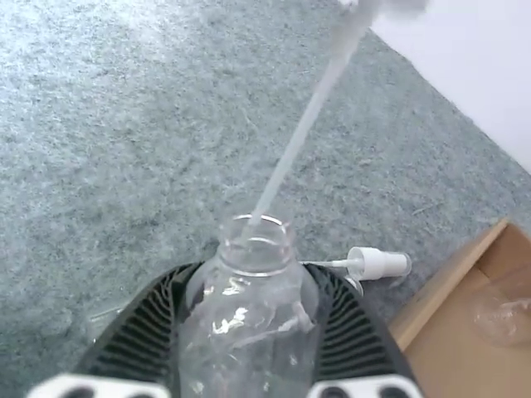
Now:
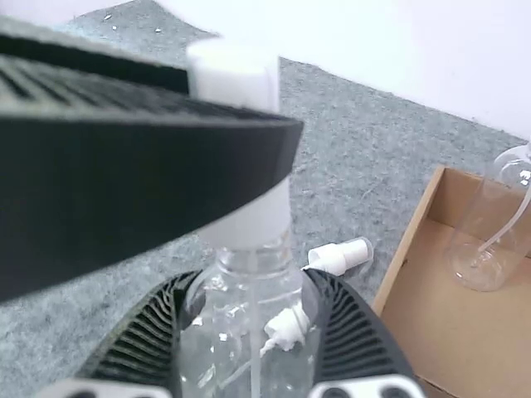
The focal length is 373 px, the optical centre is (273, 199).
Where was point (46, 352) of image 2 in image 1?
[92, 245]
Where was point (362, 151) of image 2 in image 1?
[427, 168]
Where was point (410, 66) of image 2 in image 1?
[503, 103]
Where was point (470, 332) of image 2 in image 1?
[466, 376]
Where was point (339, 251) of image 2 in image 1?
[383, 258]
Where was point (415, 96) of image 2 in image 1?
[493, 133]
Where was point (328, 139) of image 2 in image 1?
[399, 144]
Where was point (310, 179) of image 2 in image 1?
[370, 176]
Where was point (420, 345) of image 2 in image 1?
[419, 369]
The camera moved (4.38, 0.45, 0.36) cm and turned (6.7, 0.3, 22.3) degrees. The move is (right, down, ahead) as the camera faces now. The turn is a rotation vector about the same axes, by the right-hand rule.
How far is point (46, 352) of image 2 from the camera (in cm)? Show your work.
In image 1: (92, 245)
Lens distortion: small
With the camera's turn undone = (92, 245) rotated by (-6.7, -0.3, -22.3) degrees = (124, 358)
Disparity in x = 124 - 46 = 78 px
Pixels from centre = 124 - 273 = -149 px
Depth = (focal length · move right - pixels from centre · move ahead) / disparity = (373 · 4.38 - (-149) · 0.36) / 78 = (1633.74 - (-53.64)) / 78 = 1687.38 / 78 = 21.6 cm
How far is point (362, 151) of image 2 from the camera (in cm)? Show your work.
In image 1: (427, 168)
Lens distortion: small
With the camera's turn undone = (427, 168) rotated by (-6.7, -0.3, -22.3) degrees = (408, 156)
Disparity in x = 408 - 362 = 46 px
Pixels from centre = 408 - 273 = 135 px
Depth = (focal length · move right - pixels from centre · move ahead) / disparity = (373 · 4.38 - 135 · 0.36) / 46 = (1633.74 - 48.6) / 46 = 1585.14 / 46 = 34.5 cm
